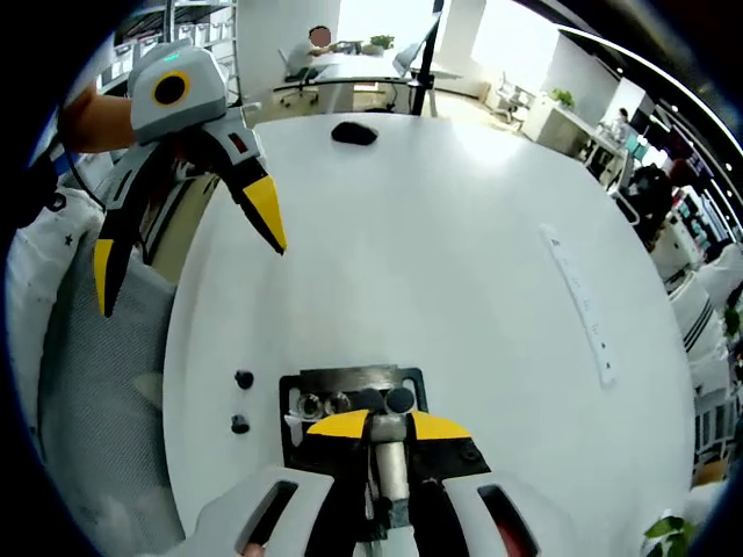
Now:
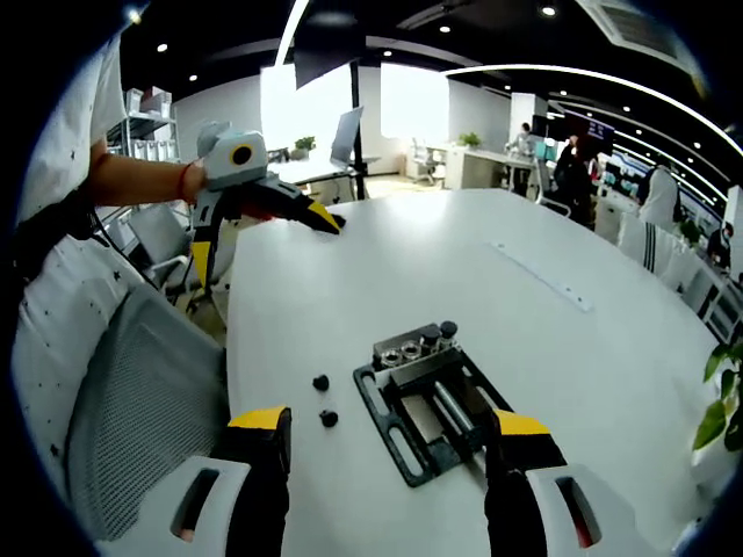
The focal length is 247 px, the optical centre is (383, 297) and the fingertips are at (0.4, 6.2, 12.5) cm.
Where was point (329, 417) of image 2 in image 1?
[239, 427]
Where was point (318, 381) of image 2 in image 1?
[242, 376]
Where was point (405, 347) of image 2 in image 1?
[334, 396]
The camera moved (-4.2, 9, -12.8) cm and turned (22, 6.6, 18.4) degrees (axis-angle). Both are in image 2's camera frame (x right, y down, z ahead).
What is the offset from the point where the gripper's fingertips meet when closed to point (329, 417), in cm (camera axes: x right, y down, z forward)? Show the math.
Same point in image 1: (239, 427)
Lens distortion: too large to triangulate
Estimated depth ≈ 22.6 cm
Right of the camera ≈ -5.4 cm
Down from the camera ≈ 12.1 cm
Offset = (right, down, depth) − fingertips = (-5.4, 12.1, 22.6) − (0.4, 6.2, 12.5) = (-5.8, 5.9, 10.1) cm
Is that point where the fingertips would close? no
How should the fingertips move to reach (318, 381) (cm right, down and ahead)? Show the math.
Same point in image 1: (242, 376)
Lens distortion: too large to triangulate
Estimated depth ≈ 26.0 cm
Right of the camera ≈ -7.2 cm
Down from the camera ≈ 9.4 cm
Offset = (right, down, depth) − fingertips = (-7.2, 9.4, 26.0) − (0.4, 6.2, 12.5) = (-7.6, 3.2, 13.5) cm
Is that point where the fingertips would close? no
